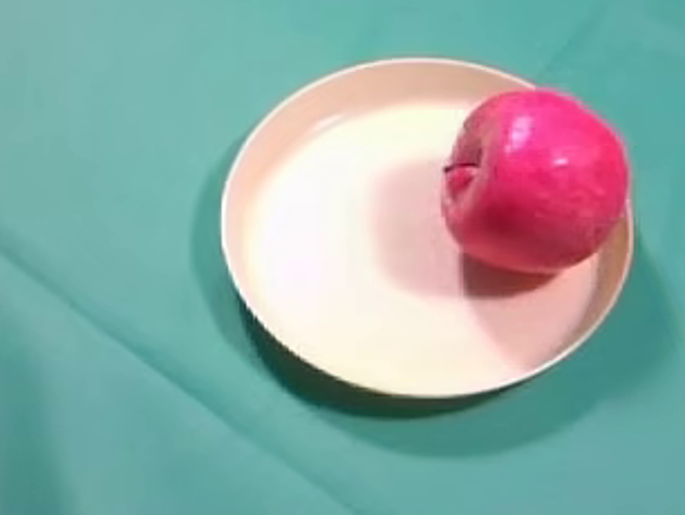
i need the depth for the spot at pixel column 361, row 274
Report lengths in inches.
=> 19.8 in
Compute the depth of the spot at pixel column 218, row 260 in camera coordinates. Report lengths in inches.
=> 20.2 in
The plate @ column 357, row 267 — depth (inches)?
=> 19.9 in
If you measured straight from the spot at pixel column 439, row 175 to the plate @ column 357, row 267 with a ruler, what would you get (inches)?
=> 2.6 in
